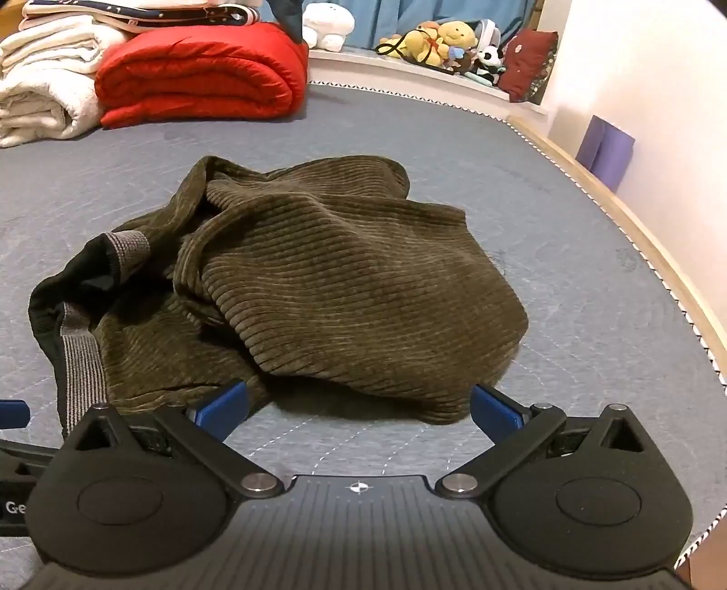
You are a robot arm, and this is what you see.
farther from camera: the spot at <448, 390> or the spot at <389, 553>?
spot at <448, 390>
Point to the purple block, then give the depth in inches. Not visible? Then just say "none".
<604, 150>, 37.9 inches
I'd like the distance from the camera to the folded red blanket. Give it in inches. Not visible? Then just say "none".
25.4
